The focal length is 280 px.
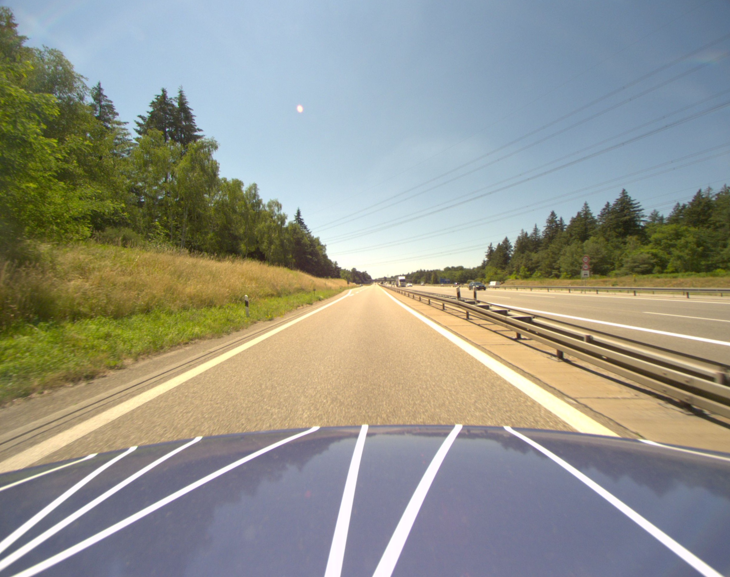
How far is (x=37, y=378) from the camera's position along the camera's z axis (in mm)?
4354

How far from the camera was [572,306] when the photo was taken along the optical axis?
16.3 metres

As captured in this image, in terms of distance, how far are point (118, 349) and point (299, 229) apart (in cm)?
6807

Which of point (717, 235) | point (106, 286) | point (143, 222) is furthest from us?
point (717, 235)

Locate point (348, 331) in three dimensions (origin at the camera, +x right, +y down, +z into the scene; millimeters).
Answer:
(-611, 1504, 9757)

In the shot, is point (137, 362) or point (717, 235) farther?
point (717, 235)

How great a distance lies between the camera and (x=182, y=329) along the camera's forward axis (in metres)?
7.89

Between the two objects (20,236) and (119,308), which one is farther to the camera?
(20,236)

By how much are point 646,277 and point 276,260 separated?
261 feet

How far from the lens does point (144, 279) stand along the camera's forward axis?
9.75 metres

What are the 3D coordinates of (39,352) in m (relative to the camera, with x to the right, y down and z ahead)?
(-5.79, 1.13, 4.93)

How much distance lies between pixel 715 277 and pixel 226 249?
77570mm

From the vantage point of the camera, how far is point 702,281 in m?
47.5

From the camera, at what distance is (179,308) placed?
9504 millimetres

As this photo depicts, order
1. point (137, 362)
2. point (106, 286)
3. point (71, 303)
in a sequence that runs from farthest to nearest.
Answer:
point (106, 286) → point (71, 303) → point (137, 362)

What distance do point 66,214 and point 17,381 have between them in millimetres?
10329

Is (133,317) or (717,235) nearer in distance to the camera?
(133,317)

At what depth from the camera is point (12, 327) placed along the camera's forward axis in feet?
17.1

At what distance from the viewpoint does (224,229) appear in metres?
35.1

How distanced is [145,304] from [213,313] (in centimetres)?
280

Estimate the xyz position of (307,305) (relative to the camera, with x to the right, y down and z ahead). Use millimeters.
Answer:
(-4172, 1263, 20027)

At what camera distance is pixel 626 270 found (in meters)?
76.1

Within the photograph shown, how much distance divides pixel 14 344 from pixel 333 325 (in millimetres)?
7905
